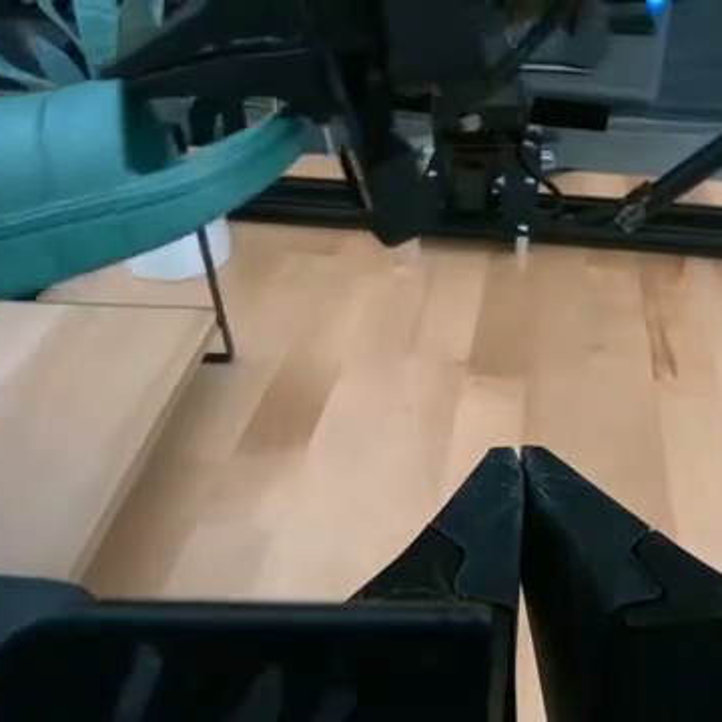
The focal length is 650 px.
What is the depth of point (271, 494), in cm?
40.4
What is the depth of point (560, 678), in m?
0.082
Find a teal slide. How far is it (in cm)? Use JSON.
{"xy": [33, 187], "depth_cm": 21.1}
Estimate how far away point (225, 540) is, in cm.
37.7
